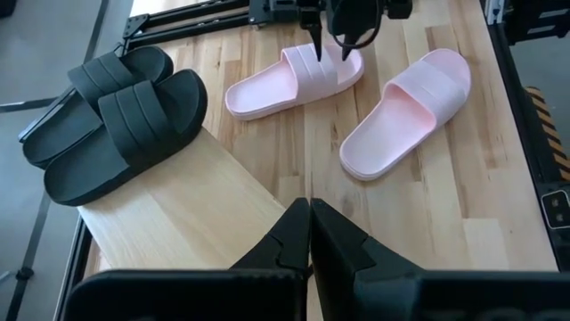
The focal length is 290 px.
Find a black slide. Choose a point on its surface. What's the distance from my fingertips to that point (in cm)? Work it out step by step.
Where the fingertips would meet: at (313, 213), depth ≈ 11.0 cm
Black slide: at (153, 114), depth ≈ 34.0 cm
Forward = object depth - fingertip depth = 34.0 - 11.0 = 23.0 cm
Right of the fingertips ≈ -16.8 cm
Down from the fingertips ≈ -7.6 cm
Total distance = sqrt(forward^2 + right^2 + down^2) = sqrt(23.0^2 + (-16.8)^2 + (-7.6)^2) = 29.5 cm
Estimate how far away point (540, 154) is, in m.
0.395
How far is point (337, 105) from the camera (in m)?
0.504
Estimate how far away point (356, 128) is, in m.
0.450
